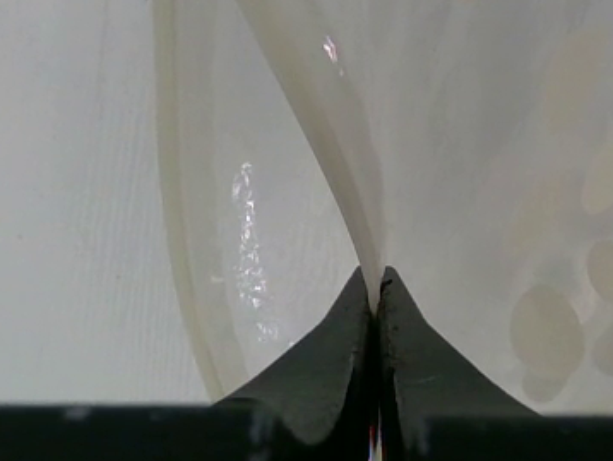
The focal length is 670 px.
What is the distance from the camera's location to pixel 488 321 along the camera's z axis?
1.073ft

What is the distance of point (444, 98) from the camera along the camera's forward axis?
1.046ft

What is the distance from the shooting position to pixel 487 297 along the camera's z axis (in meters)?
0.327

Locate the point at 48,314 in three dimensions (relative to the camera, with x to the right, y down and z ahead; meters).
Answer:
(-0.139, 0.046, 0.379)

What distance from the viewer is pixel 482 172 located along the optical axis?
0.322 metres

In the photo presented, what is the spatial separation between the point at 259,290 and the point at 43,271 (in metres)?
0.122

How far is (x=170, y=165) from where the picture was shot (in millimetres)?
352

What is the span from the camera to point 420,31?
1.037 feet

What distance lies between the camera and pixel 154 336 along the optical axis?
36.9 cm

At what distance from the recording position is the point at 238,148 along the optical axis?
34.3 cm

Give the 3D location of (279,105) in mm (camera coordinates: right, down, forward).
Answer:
(-12, -62, 336)

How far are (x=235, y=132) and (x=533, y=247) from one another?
15.9 centimetres

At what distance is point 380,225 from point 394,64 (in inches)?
3.08

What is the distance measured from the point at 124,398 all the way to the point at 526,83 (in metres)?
0.269
